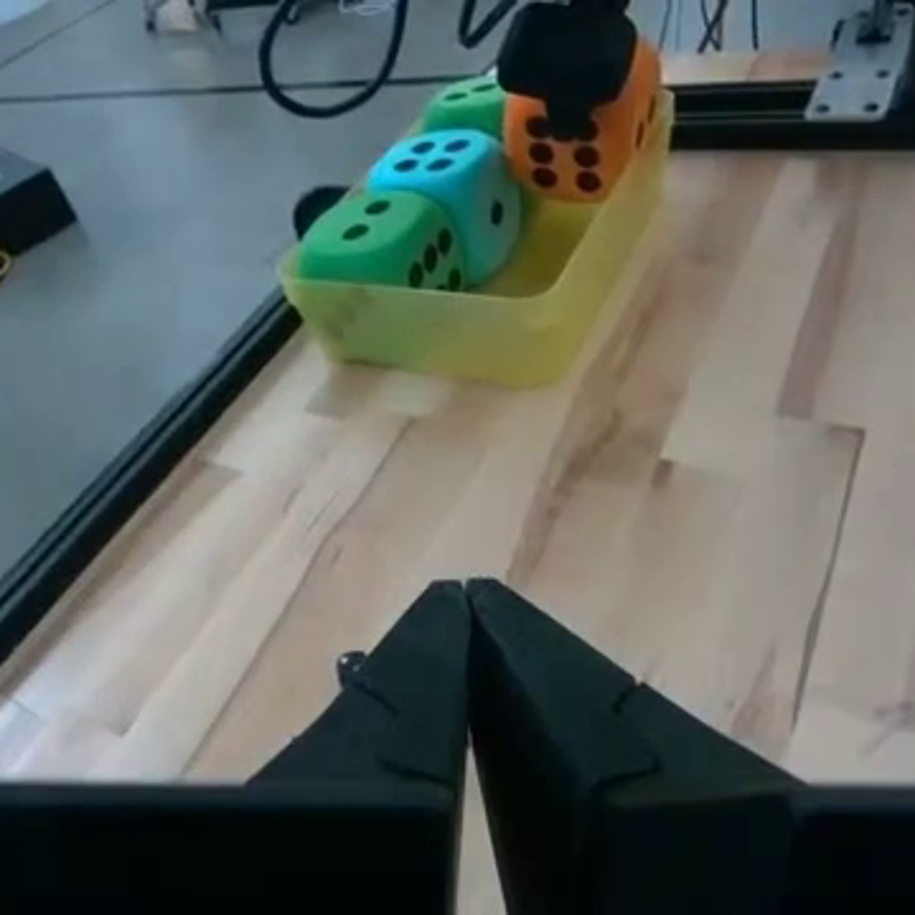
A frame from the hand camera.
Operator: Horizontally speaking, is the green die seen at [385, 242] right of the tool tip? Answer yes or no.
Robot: no
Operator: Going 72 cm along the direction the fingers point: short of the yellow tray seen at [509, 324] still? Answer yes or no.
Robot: no
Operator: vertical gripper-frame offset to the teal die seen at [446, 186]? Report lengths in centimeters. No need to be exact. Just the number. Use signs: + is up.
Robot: +4
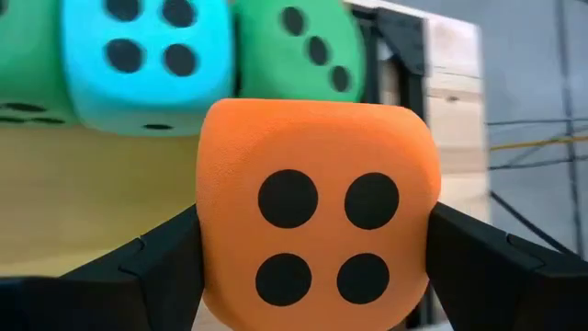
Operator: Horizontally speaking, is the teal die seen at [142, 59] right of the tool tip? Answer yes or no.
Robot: no
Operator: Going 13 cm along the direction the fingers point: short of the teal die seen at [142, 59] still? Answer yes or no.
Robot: no
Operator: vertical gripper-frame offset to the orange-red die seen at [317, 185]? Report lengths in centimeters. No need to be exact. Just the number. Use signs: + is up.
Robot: +2
